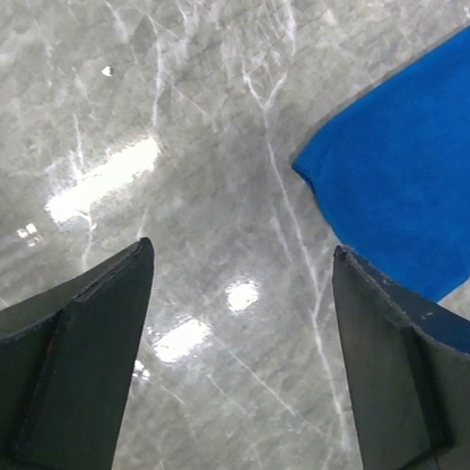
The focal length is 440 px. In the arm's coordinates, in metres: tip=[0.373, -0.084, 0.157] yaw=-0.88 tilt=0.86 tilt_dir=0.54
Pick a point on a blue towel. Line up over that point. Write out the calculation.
Blue towel: at (437, 165)
Where the gripper would land: (213, 221)
Gap right in the picture ≈ 0.158 m
Gap up in the picture ≈ 0.039 m
Picture right, in the arm's axes = (cos(yaw), sin(yaw)) = (cos(-0.88), sin(-0.88)) = (0.637, -0.771)
Picture up, in the arm's axes = (-sin(yaw), cos(yaw)) = (0.771, 0.637)
Move = gap right × picture right + gap up × picture up = 0.158 × (0.637, -0.771) + 0.039 × (0.771, 0.637) = (0.131, -0.097) m
New position = tip + move = (0.373, -0.084) + (0.131, -0.097) = (0.504, -0.181) m
Length of the move = √(0.131² + (-0.097)²) = 0.163 m
Lined up to begin with (within 0.02 m)? 0.163 ≥ 0.02, so no
